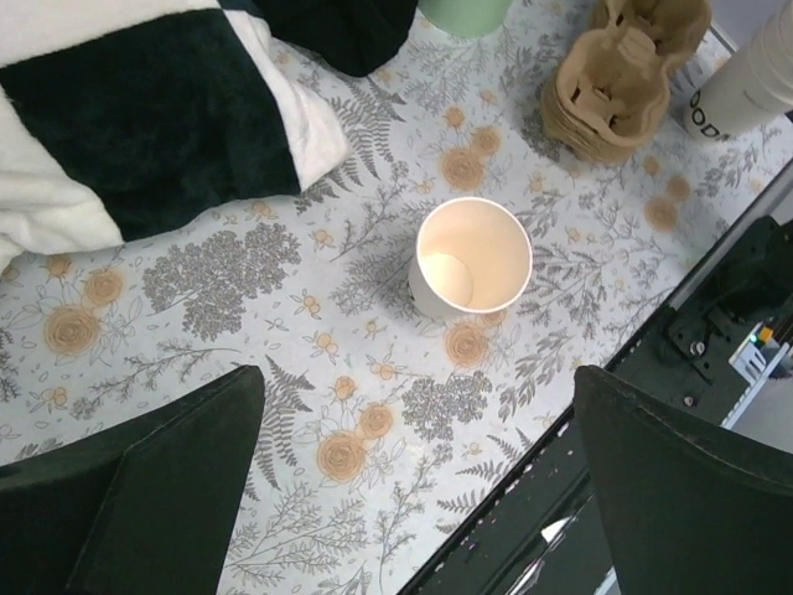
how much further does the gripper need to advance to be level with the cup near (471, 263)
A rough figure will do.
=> 26cm
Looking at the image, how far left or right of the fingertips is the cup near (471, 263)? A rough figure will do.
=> Right: 4cm
